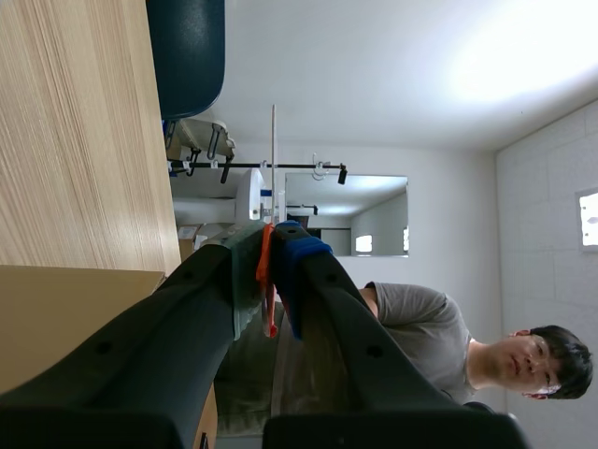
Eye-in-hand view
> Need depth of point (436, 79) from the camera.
1691 millimeters
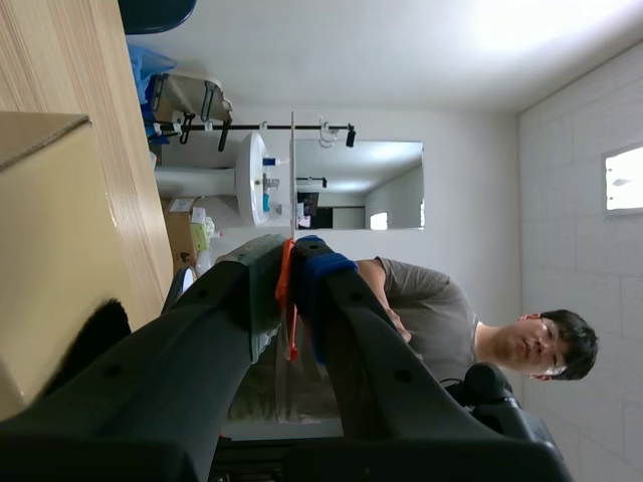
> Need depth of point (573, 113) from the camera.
2092 millimeters
